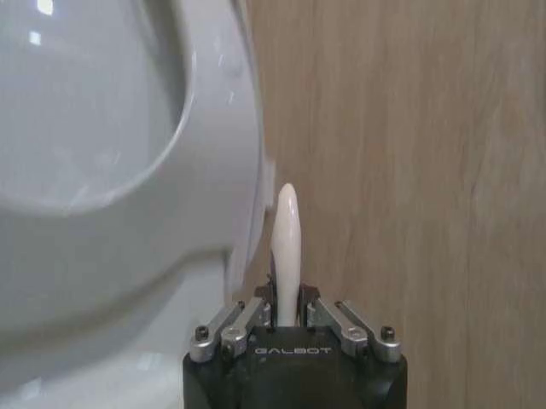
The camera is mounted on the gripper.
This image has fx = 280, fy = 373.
(1) Work out how far the point at (487, 38) is from the camera's viewpoint.
Solution: 36.5 centimeters
(2) Compute the norm of the vector from the point at (439, 210) to the point at (334, 154).
Solution: 18.2 centimeters
(3) More than 20 centimeters between the camera and the point at (428, 295)? Answer yes or no.
Solution: yes
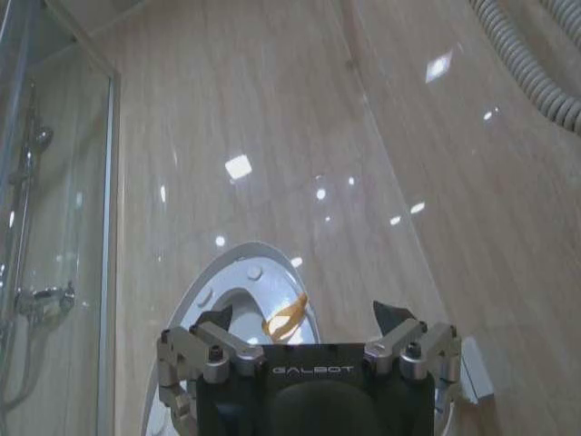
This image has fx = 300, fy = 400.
(4) Work out how far the raised lid at pixel (238, 270) is from the camera's viewpoint.
Solution: 66.2 centimeters
(5) Compute the norm of the vector from the point at (76, 32) to the raised lid at pixel (238, 270).
Solution: 124.0 centimeters
(6) More than 61 centimeters between the camera and the point at (245, 92)? Answer yes or no.
Solution: yes
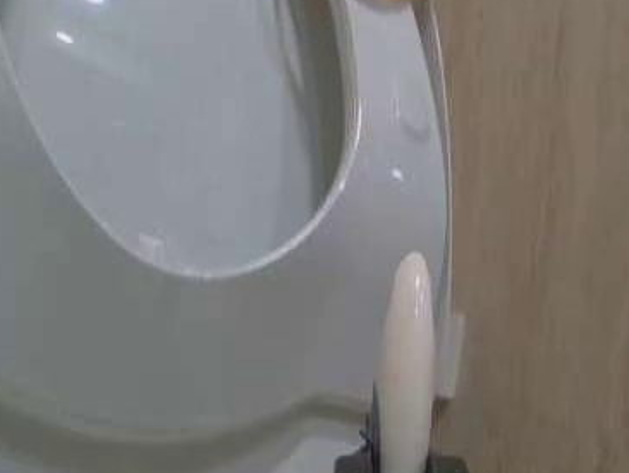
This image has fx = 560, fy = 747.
(7) Work out how far the point at (454, 427) is from the camera's viewpoint.
Solution: 61.5 centimeters
(8) Compute the norm of the vector from the point at (396, 238) to the point at (100, 430).
Solution: 17.9 centimeters
(9) More than 40 centimeters between the camera and the point at (396, 238)? Answer yes or no.
Solution: no
